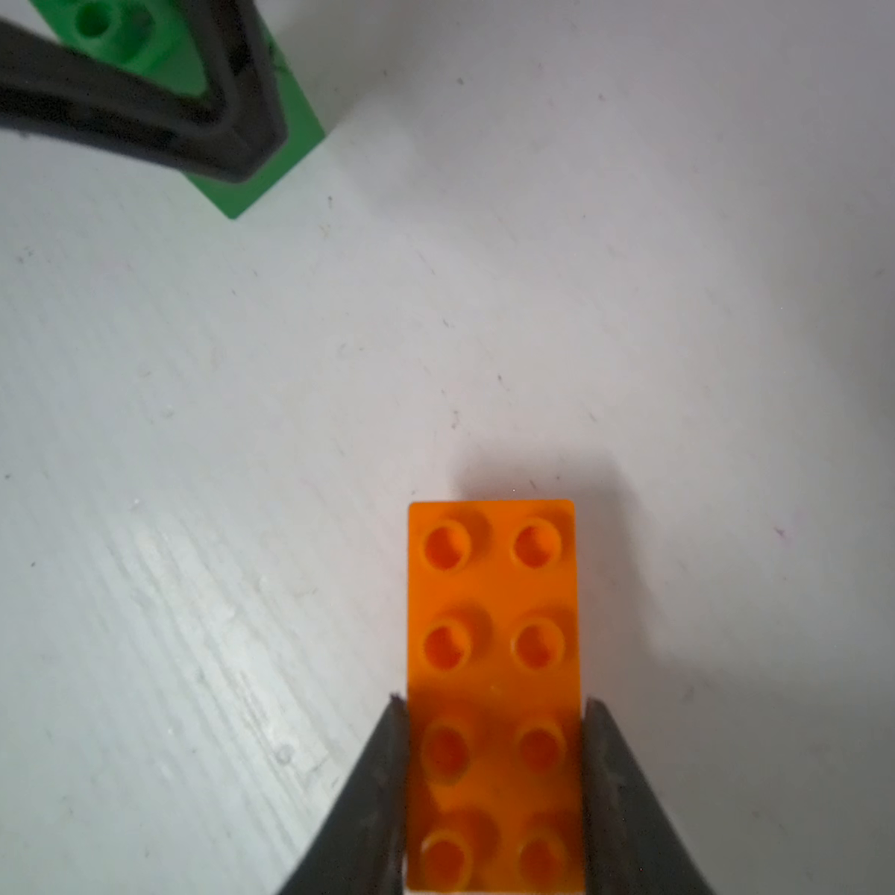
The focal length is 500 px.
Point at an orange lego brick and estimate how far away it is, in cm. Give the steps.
Location: (492, 691)
Opposite edges: (407, 698), (580, 696)
Size in the image = sqrt((580 - 407)^2 + (698 - 696)^2) = 173 px
Physical size: about 3.0 cm
Distance from the camera = focal length * physical size / size in the image = 500 * 3.0 / 173 = 8.7 cm
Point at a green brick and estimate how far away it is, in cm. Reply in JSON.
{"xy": [133, 35], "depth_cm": 9.4}
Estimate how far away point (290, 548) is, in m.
0.116
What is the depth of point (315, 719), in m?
0.112
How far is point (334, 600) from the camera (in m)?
0.114
